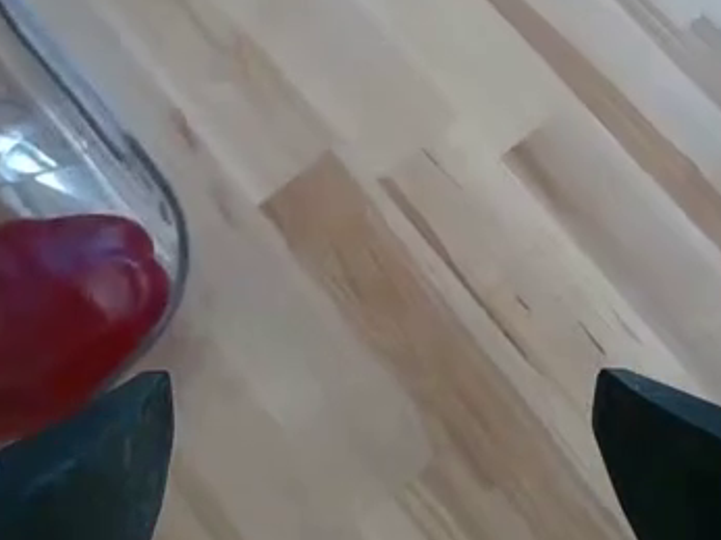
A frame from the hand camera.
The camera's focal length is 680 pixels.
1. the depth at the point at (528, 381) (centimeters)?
25.7 centimeters
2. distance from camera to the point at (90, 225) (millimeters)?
211 millimeters
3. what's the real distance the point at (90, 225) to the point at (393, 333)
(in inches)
4.6 inches
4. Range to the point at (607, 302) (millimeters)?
266 millimeters
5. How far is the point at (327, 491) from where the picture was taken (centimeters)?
24.4 centimeters
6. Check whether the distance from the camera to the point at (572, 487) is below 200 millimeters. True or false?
False
